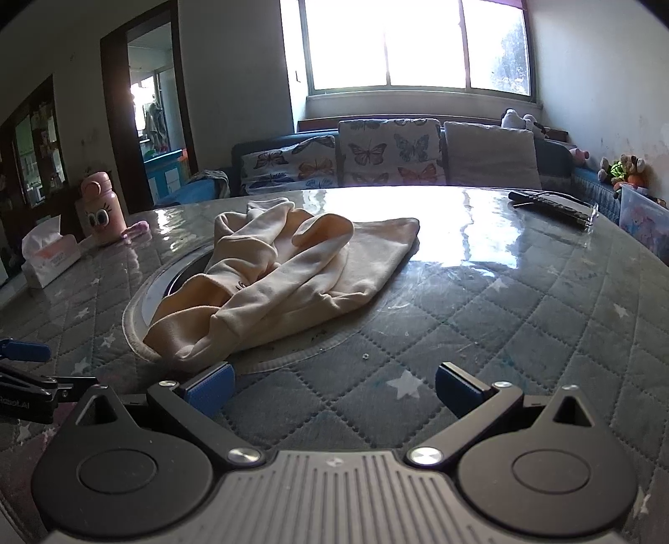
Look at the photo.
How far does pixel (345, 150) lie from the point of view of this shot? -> 5.8 ft
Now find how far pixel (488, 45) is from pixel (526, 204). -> 8.8 ft
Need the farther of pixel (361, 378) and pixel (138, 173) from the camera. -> pixel (138, 173)
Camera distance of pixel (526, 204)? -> 1.6 ft
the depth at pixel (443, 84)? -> 7.2 ft
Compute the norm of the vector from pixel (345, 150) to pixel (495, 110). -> 5.1 ft
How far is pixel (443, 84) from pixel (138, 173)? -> 9.6 ft
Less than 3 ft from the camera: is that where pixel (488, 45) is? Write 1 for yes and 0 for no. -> 0
